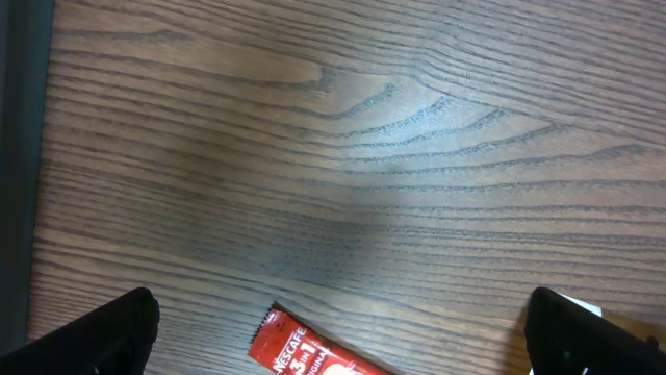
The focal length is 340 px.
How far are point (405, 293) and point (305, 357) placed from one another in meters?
0.07

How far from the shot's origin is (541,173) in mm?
191

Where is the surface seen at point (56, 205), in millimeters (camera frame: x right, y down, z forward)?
(-157, 10, 189)

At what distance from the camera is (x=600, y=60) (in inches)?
7.10

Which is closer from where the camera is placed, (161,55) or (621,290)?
(161,55)

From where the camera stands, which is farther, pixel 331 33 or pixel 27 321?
pixel 27 321

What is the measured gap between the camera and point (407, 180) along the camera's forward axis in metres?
0.19

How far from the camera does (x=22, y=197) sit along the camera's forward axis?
0.18 m

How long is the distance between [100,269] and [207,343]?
0.251 feet

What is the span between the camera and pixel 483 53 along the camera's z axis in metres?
0.18

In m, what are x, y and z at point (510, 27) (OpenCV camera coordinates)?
(0.093, -0.085, 0.177)

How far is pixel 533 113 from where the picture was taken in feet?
0.61

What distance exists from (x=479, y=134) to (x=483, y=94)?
0.02 metres

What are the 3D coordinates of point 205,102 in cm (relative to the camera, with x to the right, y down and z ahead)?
(-6.9, -4.6, 18.1)

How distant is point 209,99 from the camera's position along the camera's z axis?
0.593ft

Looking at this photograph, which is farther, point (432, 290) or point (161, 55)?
point (432, 290)

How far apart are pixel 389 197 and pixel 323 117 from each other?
58mm

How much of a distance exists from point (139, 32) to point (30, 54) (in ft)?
0.17

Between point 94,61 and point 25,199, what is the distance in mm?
83

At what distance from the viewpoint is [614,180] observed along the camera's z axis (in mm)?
192

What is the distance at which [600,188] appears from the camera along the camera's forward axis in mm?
192
